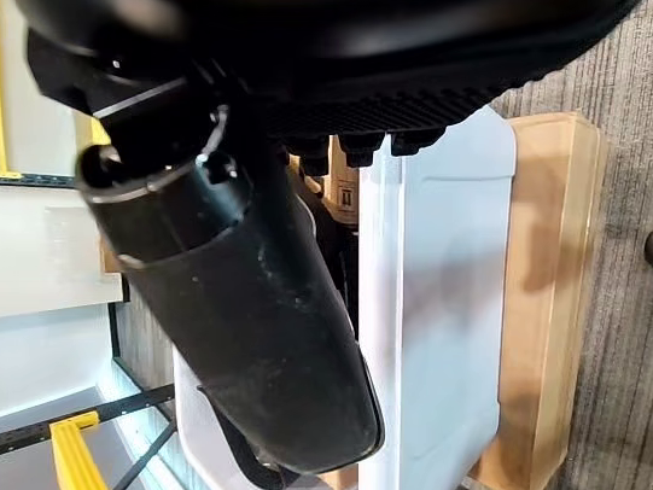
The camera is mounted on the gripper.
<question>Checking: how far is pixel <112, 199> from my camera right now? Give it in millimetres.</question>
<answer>58mm from the camera.</answer>
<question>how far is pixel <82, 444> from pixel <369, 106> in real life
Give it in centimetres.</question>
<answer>roughly 103.1cm</answer>
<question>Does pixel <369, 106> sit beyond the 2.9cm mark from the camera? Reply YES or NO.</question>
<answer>YES</answer>
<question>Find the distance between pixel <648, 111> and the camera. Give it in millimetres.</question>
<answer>Estimated at 495mm.</answer>
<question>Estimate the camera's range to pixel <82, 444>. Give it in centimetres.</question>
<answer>That's 79.6cm.</answer>
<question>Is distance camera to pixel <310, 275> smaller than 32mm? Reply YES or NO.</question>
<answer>NO</answer>
